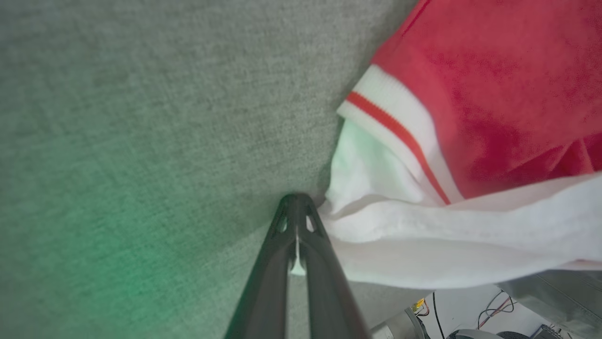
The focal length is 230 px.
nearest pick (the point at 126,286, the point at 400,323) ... The point at 126,286
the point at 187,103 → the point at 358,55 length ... 5.3 cm
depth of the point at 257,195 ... 8.1 cm
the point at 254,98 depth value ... 6.8 cm
